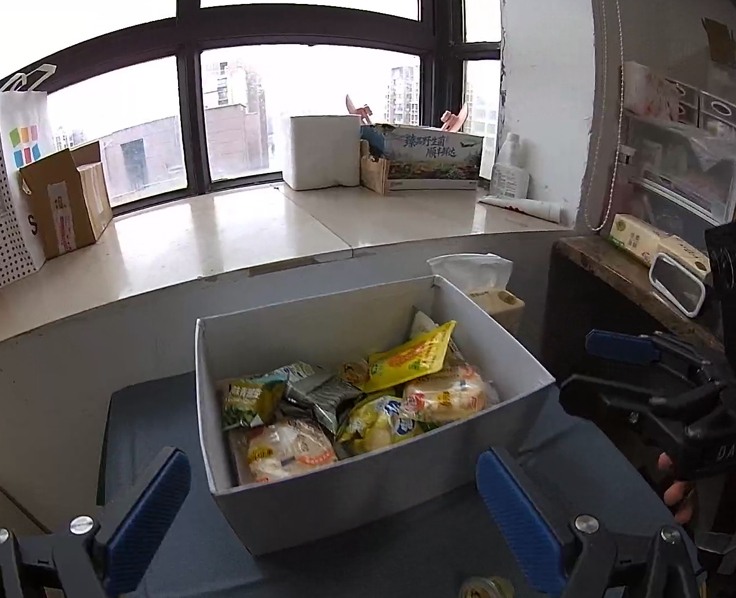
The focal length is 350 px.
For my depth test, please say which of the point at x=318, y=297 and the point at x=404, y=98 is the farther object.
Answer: The point at x=404, y=98
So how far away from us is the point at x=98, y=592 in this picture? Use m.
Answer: 0.032m
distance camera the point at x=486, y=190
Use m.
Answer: 0.919m
